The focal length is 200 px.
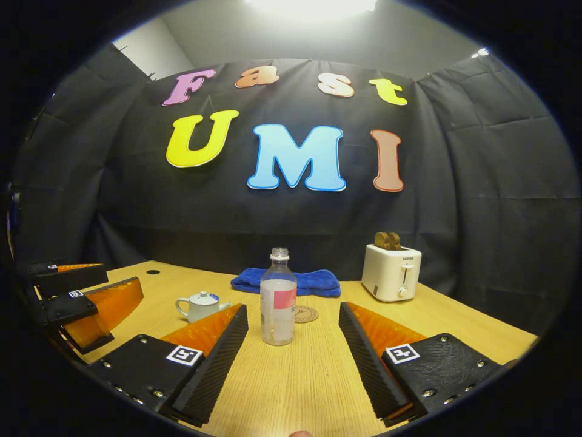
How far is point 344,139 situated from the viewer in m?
0.688

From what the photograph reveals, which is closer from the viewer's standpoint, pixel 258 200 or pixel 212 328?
pixel 212 328

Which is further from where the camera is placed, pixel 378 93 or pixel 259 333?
pixel 378 93

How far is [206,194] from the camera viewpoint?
65.4cm

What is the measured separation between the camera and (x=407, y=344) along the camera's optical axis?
62 mm

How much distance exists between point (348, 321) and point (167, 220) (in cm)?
76.3

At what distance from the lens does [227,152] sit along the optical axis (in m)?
0.665

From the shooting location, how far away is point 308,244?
0.663 meters

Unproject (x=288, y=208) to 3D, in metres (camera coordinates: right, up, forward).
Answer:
(-0.009, 0.039, 0.659)

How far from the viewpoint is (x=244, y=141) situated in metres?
0.674

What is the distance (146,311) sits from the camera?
0.296 m

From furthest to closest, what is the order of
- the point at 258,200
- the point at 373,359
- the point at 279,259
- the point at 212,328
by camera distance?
the point at 258,200
the point at 279,259
the point at 212,328
the point at 373,359

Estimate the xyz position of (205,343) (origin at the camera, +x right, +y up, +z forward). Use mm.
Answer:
(-47, -77, 77)

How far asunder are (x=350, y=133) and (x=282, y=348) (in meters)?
0.815

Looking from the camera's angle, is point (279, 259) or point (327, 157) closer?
point (279, 259)

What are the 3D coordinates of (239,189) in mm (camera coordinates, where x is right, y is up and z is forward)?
(-182, 118, 656)

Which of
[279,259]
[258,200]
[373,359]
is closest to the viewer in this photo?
[373,359]

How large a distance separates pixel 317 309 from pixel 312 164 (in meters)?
0.534

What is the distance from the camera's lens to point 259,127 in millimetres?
684

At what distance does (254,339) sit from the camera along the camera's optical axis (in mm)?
281

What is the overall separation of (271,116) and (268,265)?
67.4 cm

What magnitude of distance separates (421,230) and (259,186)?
0.662 metres

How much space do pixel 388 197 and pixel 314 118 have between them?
0.472 meters
